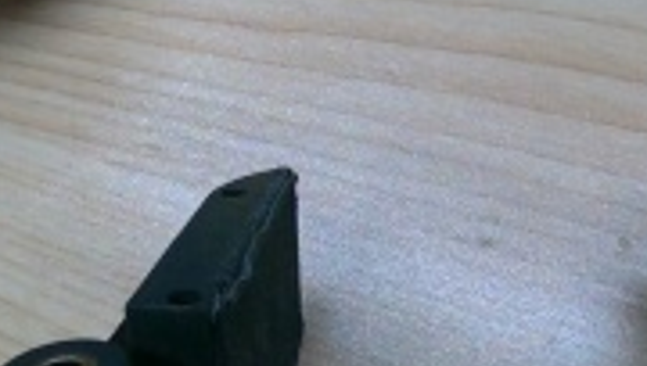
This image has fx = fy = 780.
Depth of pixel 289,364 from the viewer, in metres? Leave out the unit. 0.098
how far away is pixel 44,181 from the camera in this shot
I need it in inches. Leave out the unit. 5.0
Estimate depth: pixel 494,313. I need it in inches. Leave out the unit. 4.2
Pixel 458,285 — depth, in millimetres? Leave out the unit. 109
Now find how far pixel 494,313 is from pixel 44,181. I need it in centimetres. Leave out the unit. 7.1
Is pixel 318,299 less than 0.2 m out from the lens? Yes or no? yes
